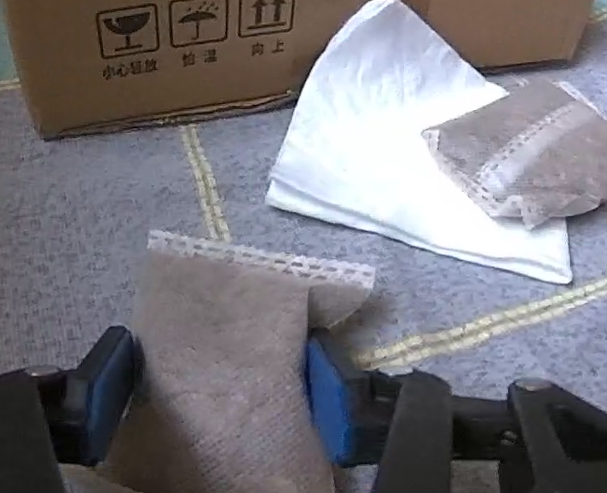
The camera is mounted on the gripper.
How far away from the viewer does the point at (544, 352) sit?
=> 18.3cm.
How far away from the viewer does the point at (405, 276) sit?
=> 19.6cm.
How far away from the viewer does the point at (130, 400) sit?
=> 13.1cm.
